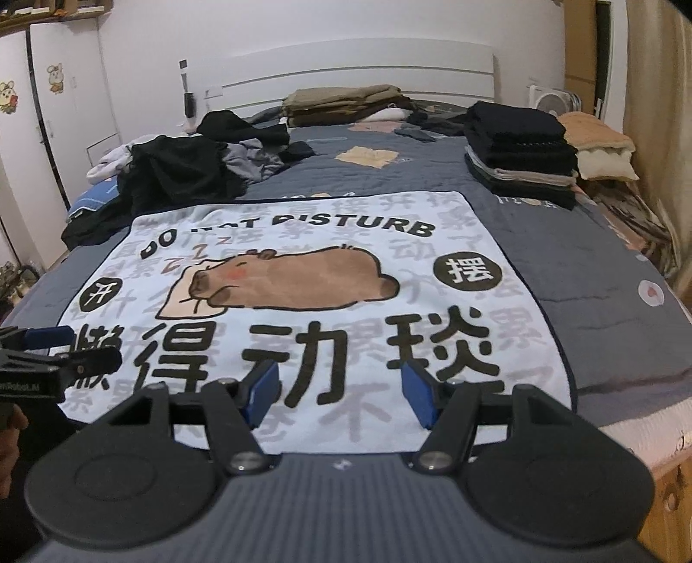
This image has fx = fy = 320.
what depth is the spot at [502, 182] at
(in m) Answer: About 0.723 m.
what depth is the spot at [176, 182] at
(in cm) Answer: About 72.5 cm.
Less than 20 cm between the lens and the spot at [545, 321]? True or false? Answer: False.
